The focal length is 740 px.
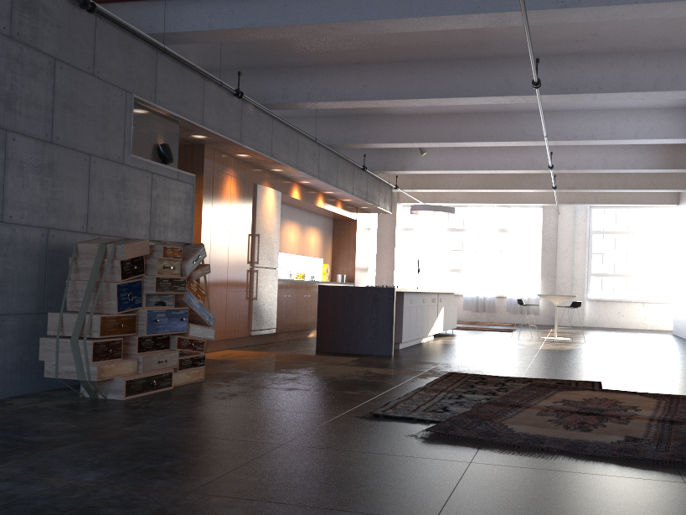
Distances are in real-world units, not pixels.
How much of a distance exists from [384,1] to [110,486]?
17.2 feet

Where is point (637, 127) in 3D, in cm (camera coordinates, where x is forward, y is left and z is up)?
(1174, -470, 207)

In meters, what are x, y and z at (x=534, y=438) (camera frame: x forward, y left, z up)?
(4.60, -1.21, -1.14)

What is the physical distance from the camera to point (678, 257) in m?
19.2

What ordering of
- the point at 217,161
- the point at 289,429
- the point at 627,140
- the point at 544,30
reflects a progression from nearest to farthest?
the point at 289,429 → the point at 544,30 → the point at 217,161 → the point at 627,140

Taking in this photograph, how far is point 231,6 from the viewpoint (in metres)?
7.52

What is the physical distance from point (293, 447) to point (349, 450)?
0.33 m

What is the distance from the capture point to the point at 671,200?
19517 millimetres

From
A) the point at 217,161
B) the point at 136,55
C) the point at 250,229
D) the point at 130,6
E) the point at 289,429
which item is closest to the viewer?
the point at 289,429

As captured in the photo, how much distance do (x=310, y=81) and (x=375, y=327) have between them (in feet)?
11.6

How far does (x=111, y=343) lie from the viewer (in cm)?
588

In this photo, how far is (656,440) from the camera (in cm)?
454

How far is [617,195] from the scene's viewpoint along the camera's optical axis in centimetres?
1992

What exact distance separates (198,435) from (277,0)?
459cm

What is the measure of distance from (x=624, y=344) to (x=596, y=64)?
24.0ft

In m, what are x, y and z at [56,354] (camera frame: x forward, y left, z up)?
(5.73, 2.18, -0.74)

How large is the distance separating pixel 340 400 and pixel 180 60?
4.08m

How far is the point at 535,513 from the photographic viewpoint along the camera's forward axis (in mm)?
3099

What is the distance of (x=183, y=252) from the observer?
274 inches

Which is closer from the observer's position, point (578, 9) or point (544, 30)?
point (578, 9)

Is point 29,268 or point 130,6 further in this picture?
point 130,6

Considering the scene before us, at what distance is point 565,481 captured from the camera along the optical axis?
12.0 ft

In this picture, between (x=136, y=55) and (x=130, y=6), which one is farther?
(x=130, y=6)
